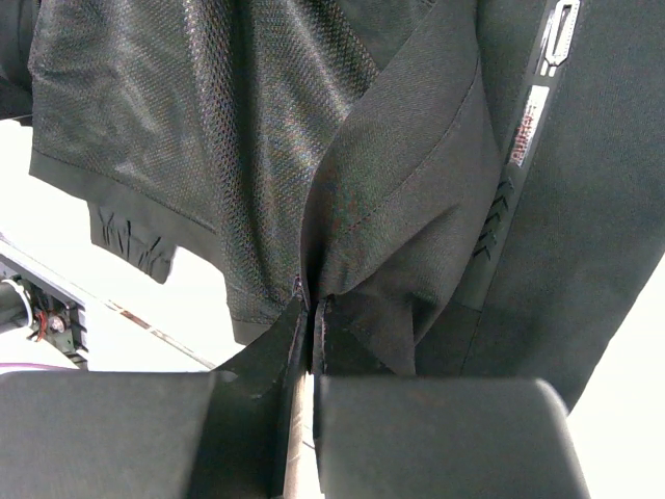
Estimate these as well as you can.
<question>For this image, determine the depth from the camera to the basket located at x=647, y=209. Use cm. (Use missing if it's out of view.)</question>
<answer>missing</answer>
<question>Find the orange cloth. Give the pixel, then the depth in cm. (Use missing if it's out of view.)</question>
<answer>missing</answer>
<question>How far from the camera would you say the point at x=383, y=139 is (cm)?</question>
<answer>about 13.9 cm</answer>
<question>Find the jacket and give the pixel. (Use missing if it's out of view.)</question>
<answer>x=416, y=187</answer>
